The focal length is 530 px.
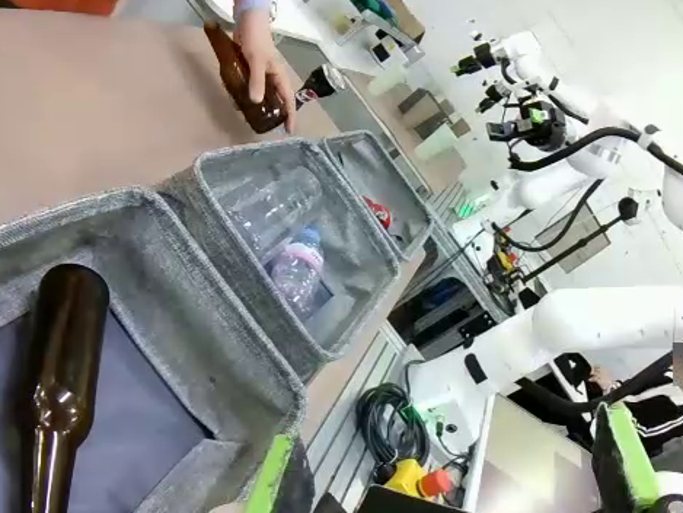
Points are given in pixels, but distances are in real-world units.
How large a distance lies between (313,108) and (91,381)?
888 mm

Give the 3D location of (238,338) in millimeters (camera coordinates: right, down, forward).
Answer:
(-80, 63, 399)

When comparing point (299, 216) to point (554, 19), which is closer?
point (299, 216)

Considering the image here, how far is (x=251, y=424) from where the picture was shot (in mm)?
405

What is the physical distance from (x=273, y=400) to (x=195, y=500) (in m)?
0.10

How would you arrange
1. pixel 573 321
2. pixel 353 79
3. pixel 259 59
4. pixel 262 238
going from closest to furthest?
1. pixel 262 238
2. pixel 259 59
3. pixel 573 321
4. pixel 353 79

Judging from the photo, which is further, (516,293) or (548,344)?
(516,293)

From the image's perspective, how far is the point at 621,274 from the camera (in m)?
3.04

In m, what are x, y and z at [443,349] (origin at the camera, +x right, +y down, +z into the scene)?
(0.410, 0.369, 2.072)

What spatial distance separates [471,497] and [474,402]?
0.579ft

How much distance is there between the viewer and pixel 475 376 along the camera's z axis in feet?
3.00

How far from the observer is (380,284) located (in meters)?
0.68

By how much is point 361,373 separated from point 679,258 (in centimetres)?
293.4

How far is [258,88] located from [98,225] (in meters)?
0.40

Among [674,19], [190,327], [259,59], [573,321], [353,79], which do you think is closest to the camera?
[190,327]

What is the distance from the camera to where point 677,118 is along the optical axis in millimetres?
2675

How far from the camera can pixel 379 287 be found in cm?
65.6

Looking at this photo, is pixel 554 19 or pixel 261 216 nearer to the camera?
pixel 261 216

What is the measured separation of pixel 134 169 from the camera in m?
0.53

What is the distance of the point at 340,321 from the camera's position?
63.9 cm

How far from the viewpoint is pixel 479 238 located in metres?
1.96

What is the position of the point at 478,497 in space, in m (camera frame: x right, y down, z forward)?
(0.249, 0.437, 0.871)

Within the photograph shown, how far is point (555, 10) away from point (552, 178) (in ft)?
5.10
